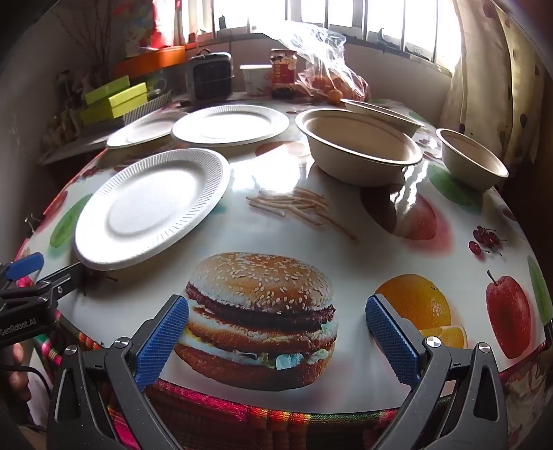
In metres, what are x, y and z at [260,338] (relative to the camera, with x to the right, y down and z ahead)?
(-0.008, 0.053, 0.100)

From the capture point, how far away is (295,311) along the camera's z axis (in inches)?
4.36

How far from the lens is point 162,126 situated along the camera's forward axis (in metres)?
0.329

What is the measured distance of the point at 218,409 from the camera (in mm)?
76

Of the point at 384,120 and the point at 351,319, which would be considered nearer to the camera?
the point at 351,319

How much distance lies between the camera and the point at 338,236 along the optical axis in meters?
0.148

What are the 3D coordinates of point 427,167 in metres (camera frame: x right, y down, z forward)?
(0.213, -0.095, 0.232)

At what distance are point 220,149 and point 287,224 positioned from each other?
0.153 m

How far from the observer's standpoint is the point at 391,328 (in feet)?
0.252

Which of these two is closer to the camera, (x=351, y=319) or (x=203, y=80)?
(x=351, y=319)

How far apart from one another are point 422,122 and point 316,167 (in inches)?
16.12

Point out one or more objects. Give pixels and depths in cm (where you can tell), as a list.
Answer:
- small heater (209, 78): 38.2 cm
- jar (284, 74): 40.1 cm
- large bowl (359, 151)
- small bowl (472, 161)

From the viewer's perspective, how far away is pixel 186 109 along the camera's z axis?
1.369ft

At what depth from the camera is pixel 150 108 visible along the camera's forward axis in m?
0.487

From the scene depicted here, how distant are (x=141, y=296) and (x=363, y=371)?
13.9 cm

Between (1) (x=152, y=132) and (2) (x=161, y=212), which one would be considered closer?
(2) (x=161, y=212)

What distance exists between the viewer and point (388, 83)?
0.533 metres

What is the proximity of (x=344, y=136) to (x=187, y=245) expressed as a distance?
0.683ft
